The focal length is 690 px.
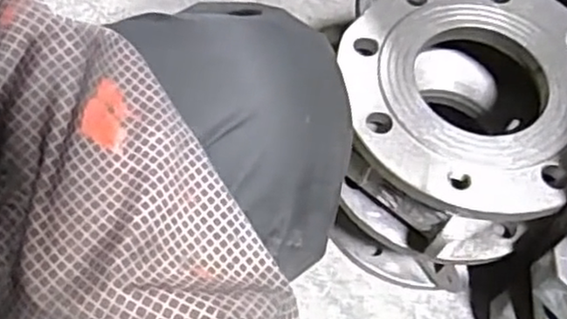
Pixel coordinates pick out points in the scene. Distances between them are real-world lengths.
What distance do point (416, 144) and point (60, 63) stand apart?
0.33 meters

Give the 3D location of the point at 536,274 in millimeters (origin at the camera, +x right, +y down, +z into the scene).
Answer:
(187, 85, 549)

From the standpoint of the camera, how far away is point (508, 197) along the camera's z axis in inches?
19.71

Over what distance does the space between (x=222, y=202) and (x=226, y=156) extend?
32mm

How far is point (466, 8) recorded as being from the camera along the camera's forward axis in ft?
1.85

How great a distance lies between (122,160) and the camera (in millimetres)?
240

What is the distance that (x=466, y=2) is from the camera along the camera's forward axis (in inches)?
22.47

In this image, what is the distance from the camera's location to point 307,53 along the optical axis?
30.5cm

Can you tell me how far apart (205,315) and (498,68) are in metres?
0.47

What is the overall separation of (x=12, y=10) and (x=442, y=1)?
42.3 cm

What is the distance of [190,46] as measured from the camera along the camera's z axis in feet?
0.95

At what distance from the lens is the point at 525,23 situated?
56.4 cm

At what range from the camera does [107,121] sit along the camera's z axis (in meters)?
0.24

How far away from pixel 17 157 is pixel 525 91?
1.618 ft

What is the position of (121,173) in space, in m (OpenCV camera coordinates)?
(-0.057, 0.005, 0.238)

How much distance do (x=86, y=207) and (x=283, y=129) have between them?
91mm

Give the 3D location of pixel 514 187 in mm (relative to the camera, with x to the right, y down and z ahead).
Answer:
(158, 19, 503)

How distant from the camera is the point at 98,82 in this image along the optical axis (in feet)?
0.79
